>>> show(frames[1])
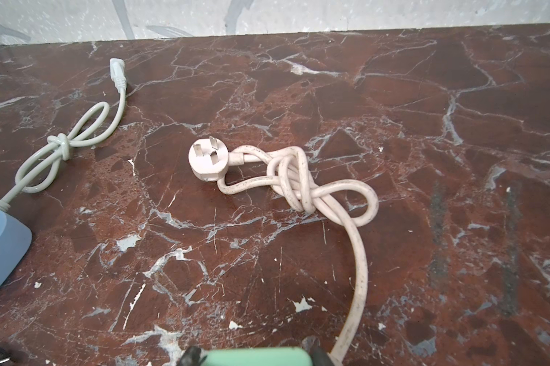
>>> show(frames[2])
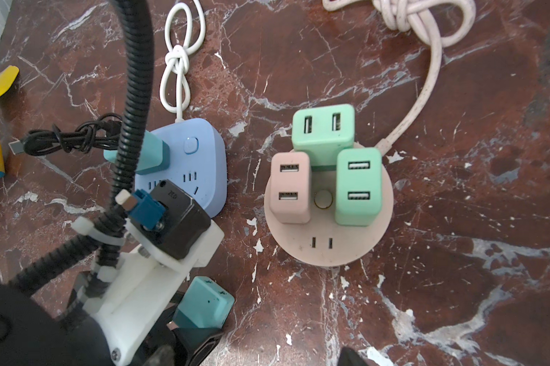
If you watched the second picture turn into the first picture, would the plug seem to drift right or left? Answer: Left
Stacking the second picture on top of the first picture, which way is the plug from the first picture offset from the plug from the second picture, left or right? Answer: Left
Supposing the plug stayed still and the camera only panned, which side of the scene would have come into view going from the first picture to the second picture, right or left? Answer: Left
